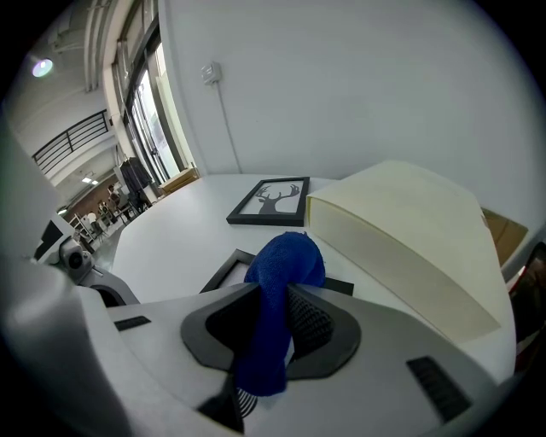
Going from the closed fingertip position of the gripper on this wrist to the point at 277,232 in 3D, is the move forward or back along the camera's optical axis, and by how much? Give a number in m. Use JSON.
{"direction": "forward", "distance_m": 0.103}

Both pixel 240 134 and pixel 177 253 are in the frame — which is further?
pixel 240 134

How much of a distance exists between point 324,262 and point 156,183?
11.875 ft

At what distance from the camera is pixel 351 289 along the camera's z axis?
0.333 ft

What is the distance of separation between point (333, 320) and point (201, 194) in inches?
21.46

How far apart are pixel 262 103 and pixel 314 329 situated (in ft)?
1.949

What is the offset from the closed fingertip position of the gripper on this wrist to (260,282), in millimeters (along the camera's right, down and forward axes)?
(-4, 0, -7)

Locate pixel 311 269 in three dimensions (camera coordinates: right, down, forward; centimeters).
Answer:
(3.7, 5.0, 11.6)

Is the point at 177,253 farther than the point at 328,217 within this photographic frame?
Yes

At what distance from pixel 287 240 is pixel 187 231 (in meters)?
0.257

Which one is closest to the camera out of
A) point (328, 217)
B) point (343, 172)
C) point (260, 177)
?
point (328, 217)

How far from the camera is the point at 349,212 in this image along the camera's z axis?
4.55 inches

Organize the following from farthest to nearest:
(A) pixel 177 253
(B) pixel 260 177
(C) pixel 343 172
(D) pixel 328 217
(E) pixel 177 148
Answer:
(E) pixel 177 148 > (B) pixel 260 177 > (C) pixel 343 172 > (A) pixel 177 253 > (D) pixel 328 217

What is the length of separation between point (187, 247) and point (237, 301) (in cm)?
20.9

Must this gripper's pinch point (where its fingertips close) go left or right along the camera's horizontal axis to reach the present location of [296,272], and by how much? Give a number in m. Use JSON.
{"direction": "right", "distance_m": 0.027}

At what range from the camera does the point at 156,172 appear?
202.8 cm

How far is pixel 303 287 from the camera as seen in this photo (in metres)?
0.094

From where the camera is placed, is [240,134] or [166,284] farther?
[240,134]

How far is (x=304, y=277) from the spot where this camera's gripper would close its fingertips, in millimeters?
35

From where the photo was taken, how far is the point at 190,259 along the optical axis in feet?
0.634

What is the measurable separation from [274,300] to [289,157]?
492mm

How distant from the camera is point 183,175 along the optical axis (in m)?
0.768

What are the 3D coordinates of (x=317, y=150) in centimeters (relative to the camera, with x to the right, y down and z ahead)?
(15.4, -23.4, 40.9)

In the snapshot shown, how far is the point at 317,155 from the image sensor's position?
0.420 meters

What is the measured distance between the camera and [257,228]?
0.229 m

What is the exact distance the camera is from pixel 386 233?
8.7cm

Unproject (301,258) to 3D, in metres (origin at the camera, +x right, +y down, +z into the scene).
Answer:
(0.026, 0.038, 0.115)
